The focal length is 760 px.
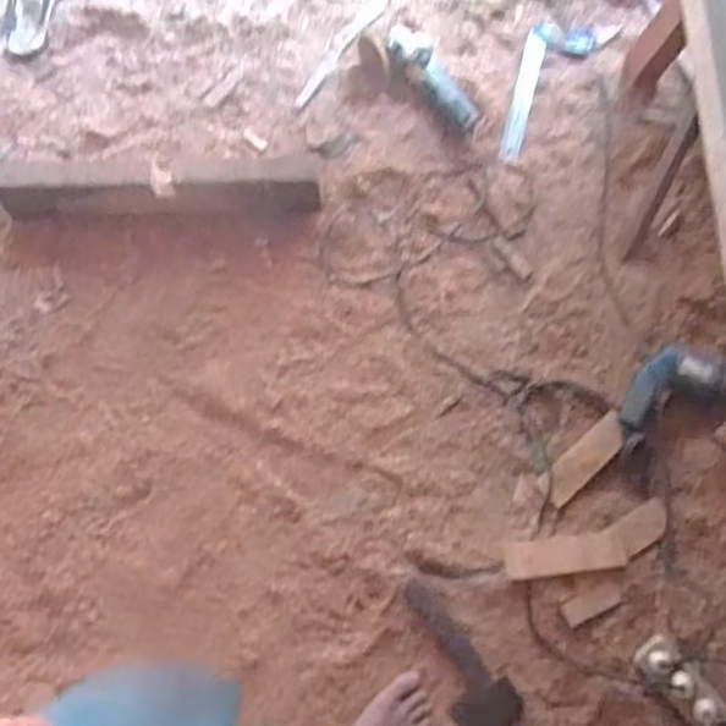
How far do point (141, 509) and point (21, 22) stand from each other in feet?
3.15

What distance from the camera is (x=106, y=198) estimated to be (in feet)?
4.47

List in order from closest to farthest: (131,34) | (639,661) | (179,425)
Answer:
1. (639,661)
2. (179,425)
3. (131,34)

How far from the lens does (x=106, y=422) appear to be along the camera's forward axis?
1326 millimetres

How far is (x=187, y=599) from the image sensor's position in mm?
1223

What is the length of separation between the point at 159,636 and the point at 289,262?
65.9 centimetres

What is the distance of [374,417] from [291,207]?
15.60 inches

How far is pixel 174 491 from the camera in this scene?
1.26m

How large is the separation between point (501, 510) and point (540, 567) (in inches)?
4.31

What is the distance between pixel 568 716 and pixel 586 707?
0.100 ft

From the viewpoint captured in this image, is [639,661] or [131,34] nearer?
[639,661]

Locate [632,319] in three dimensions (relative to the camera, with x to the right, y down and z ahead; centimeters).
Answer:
(46.5, -7.5, 131.8)

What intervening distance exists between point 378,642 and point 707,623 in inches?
19.84

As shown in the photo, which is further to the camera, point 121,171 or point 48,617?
point 121,171

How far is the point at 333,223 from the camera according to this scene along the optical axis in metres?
1.37

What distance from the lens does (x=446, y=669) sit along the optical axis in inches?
47.18

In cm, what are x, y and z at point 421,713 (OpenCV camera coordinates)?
(9.0, 54.1, 118.0)

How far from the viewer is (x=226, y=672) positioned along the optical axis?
119.1 cm

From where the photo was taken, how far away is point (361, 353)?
134.9 cm

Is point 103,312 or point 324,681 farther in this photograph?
point 103,312

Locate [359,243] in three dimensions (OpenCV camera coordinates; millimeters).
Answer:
(-6, -215, 1376)

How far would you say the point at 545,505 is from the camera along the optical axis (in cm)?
126.0

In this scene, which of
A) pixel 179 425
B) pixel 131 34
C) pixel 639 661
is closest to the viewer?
pixel 639 661
